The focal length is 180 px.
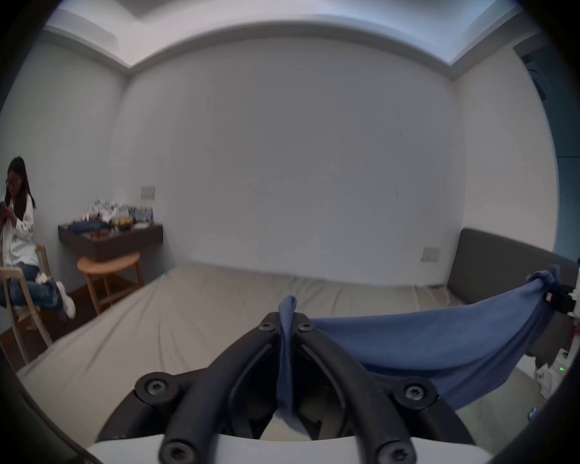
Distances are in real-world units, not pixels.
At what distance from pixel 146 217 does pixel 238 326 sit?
1.133 meters

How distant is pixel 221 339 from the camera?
532 millimetres

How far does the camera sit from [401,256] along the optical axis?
3.532ft

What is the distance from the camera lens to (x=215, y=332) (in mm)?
562

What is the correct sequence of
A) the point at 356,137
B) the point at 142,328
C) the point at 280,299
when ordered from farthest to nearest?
the point at 356,137, the point at 280,299, the point at 142,328

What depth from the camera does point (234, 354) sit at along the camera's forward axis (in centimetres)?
6.1

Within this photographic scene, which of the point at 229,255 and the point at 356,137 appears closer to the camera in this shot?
the point at 356,137

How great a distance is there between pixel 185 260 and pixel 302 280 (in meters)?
0.866

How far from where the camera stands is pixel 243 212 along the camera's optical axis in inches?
43.52

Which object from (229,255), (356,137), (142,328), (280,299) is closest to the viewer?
(142,328)

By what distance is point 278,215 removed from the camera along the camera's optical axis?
1094 millimetres

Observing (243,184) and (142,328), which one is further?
(243,184)

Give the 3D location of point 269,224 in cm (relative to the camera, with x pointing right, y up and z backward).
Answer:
(-12.5, 4.3, -110.7)

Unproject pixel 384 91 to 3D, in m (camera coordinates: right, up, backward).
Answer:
(0.651, 0.968, -0.897)

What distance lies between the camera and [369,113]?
0.940 meters

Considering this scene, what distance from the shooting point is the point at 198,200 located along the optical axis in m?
1.112

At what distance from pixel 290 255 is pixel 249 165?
62.2cm

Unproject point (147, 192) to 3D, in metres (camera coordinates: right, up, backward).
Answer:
(-1.119, 0.320, -1.129)

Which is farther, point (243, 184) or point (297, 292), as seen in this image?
point (243, 184)

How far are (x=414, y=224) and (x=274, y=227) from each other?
92.8cm

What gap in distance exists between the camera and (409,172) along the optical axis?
3.224 ft

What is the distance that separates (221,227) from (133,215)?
74.1 centimetres

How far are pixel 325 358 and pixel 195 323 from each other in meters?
0.714
